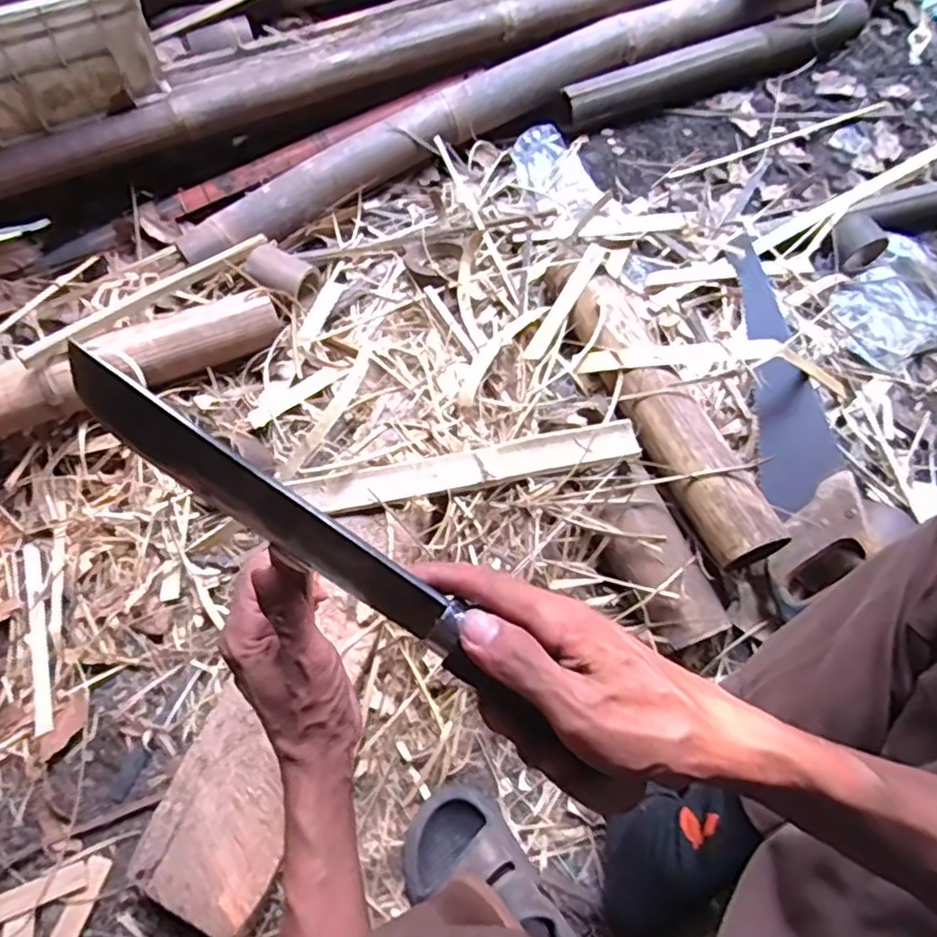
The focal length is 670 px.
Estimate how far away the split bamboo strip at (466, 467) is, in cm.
72.5
